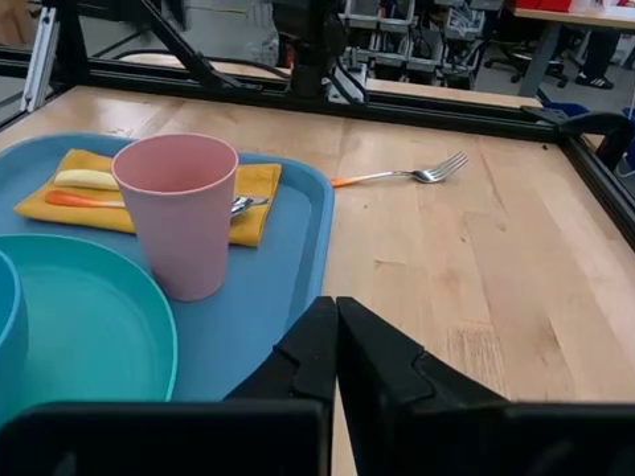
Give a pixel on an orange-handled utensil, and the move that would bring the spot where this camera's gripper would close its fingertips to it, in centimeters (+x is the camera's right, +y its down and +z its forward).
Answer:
[82,200], offset (-22.9, -5.6, 28.8)

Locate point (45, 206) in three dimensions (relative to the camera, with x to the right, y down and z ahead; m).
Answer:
(-0.256, -0.029, 0.387)

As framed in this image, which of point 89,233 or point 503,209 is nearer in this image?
point 89,233

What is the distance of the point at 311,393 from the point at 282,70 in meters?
0.71

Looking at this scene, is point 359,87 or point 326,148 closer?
point 326,148

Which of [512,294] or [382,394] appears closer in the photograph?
[382,394]

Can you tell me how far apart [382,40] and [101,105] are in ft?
6.26

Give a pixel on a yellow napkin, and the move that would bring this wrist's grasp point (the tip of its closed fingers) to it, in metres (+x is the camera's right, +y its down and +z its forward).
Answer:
[250,229], offset (-0.064, -0.027, 0.277)

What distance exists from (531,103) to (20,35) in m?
3.69

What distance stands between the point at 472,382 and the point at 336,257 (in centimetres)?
32.8

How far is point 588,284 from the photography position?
0.40 m

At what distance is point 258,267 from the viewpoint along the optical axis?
366mm

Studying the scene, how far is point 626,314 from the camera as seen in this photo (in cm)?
37.2

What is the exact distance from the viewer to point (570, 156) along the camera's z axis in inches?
23.45

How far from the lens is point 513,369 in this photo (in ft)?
1.03

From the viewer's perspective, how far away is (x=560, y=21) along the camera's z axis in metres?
1.98

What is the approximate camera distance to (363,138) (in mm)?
594

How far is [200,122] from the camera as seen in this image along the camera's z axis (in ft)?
1.93

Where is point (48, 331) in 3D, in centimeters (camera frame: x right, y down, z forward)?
(-18.6, 6.5, 28.4)
